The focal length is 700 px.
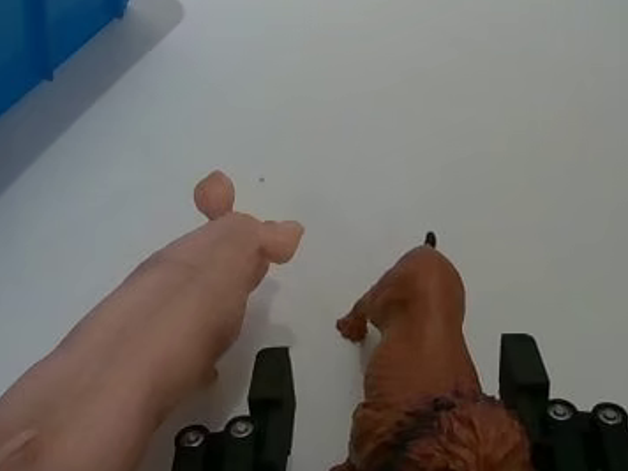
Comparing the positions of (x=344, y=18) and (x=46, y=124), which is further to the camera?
(x=344, y=18)

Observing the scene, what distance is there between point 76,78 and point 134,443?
0.502 feet

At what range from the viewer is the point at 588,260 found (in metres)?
0.259

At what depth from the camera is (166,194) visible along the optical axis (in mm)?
233

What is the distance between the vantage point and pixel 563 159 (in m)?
0.291

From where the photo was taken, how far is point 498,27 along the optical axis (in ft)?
1.123

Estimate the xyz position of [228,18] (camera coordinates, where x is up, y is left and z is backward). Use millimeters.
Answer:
(94, 37, -298)

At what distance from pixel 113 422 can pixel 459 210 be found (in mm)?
156

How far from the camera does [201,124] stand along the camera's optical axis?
25.6 cm

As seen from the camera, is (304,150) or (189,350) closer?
(189,350)

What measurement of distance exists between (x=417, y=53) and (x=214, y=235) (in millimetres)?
179

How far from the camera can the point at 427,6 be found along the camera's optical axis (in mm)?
339

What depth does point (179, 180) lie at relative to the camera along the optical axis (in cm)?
23.8

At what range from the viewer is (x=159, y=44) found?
27.7 cm

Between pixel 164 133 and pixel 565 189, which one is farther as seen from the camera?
pixel 565 189

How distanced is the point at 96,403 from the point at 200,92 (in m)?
0.149

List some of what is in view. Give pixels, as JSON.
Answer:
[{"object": "brown doll", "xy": [413, 300]}]

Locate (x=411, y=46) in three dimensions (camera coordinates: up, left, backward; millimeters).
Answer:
(88, -46, -316)
